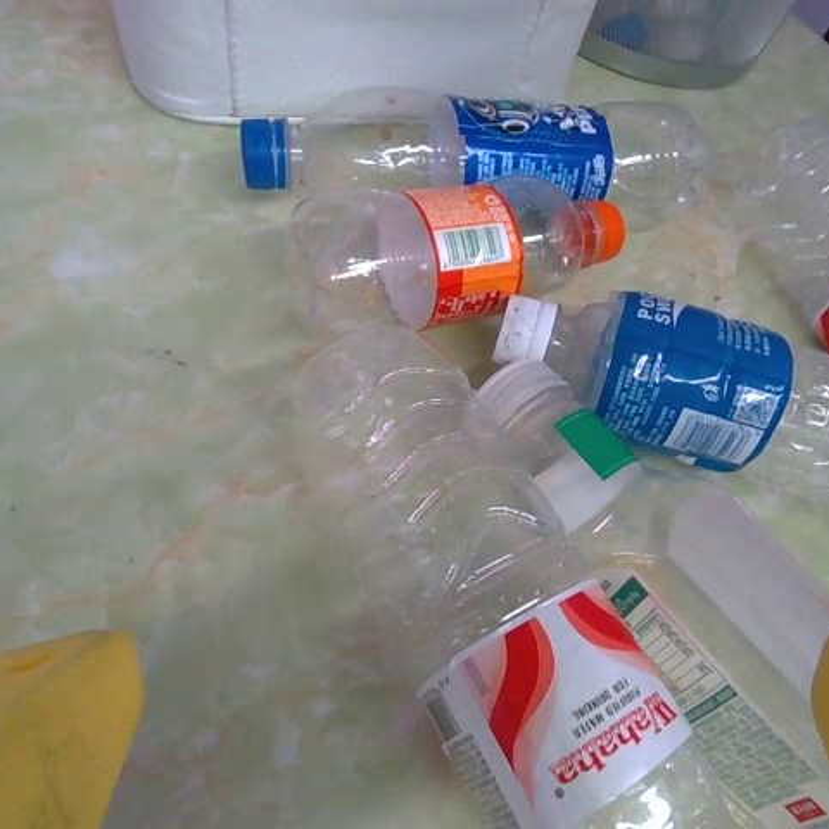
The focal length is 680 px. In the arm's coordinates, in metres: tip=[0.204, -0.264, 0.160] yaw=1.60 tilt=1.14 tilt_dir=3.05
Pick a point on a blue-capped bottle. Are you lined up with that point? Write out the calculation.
Blue-capped bottle: pixel (638, 156)
Where the gripper would land if it went straight down: (363, 768)
Offset right in the picture ≈ 0.104 m
Offset up in the picture ≈ 0.274 m
Picture right, in the arm's axes = (cos(yaw), sin(yaw)) = (cos(1.60), sin(1.60)) = (-0.029, 1.000)
Picture up, in the arm's axes = (-sin(yaw), cos(yaw)) = (-1.000, -0.029)
Move = offset right × picture right + offset up × picture up = 0.104 × (-0.029, 1.000) + 0.274 × (-1.000, -0.029) = (-0.277, 0.096) m
Target = tip + move = (0.204, -0.264) + (-0.277, 0.096) = (-0.073, -0.168) m
Length of the move = √((-0.277)² + 0.096²) = 0.293 m
Lined up (within 0.02 m)? 0.293 ≥ 0.02, so no
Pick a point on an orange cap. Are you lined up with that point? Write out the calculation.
Orange cap: pixel (603, 223)
Where the gripper would land if it went straight down: (363, 768)
Offset right in the picture ≈ 0.084 m
Offset up in the picture ≈ 0.228 m
Picture right, in the arm's axes = (cos(yaw), sin(yaw)) = (cos(1.60), sin(1.60)) = (-0.029, 1.000)
Picture up, in the arm's axes = (-sin(yaw), cos(yaw)) = (-1.000, -0.029)
Move = offset right × picture right + offset up × picture up = 0.084 × (-0.029, 1.000) + 0.228 × (-1.000, -0.029) = (-0.230, 0.077) m
Target = tip + move = (0.204, -0.264) + (-0.230, 0.077) = (-0.026, -0.187) m
Length of the move = √((-0.230)² + 0.077²) = 0.243 m
Lined up (within 0.02 m)? 0.243 ≥ 0.02, so no
